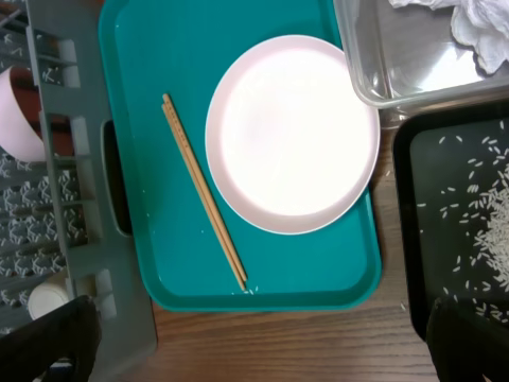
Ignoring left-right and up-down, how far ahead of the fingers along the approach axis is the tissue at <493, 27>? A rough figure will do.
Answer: Still 18 cm.
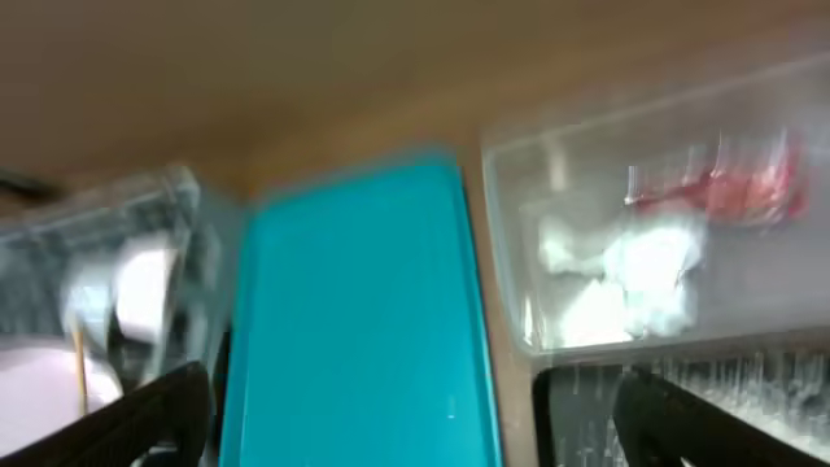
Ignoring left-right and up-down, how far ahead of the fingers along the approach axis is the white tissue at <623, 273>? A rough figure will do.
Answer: Still 25 cm.
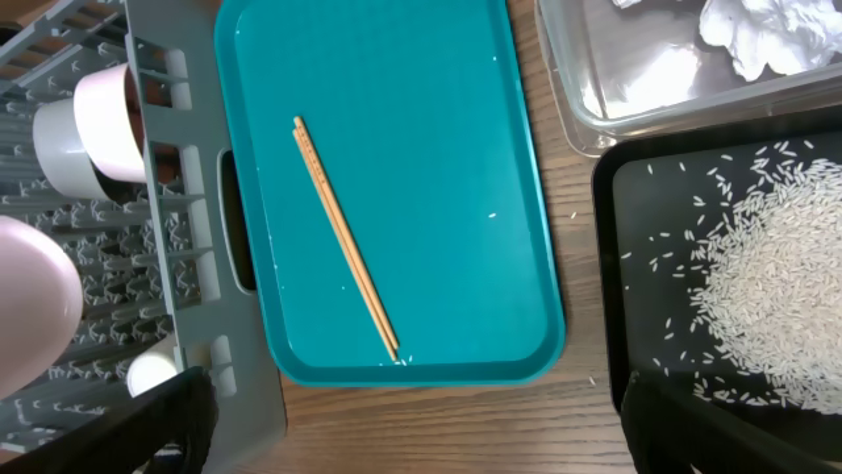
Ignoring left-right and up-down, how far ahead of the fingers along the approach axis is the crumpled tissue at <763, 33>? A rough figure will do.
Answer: Still 20 cm.
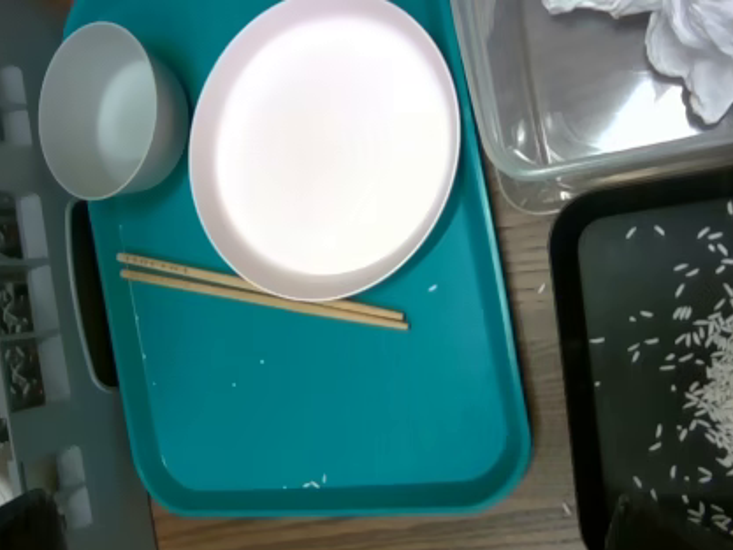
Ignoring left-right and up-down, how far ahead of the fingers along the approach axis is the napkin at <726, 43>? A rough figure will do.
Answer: Still 18 cm.
